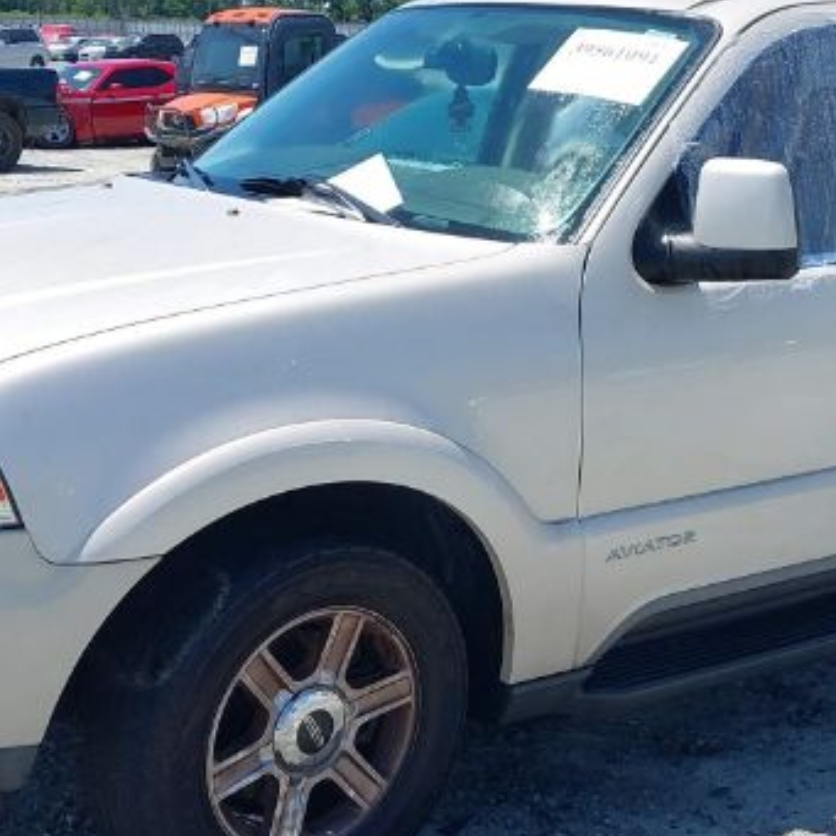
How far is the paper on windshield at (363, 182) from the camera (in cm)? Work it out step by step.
Endpoints: (332, 185), (386, 157)
Real size ~ 14.6 cm
Size in pixels = sqrt((386 - 332)**2 + (185 - 157)**2) = 61 px
Focal length ~ 1680 px
Distance = focal length * real size / size in pixels = 1680 * 14.6 / 61 = 402.1 cm
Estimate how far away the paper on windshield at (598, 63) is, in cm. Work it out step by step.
Endpoints: (527, 87), (688, 43)
Real size ~ 39.8 cm
Size in pixels = sqrt((688 - 527)**2 + (87 - 43)**2) = 167 px
Distance = focal length * real size / size in pixels = 1680 * 39.8 / 167 = 400.4 cm
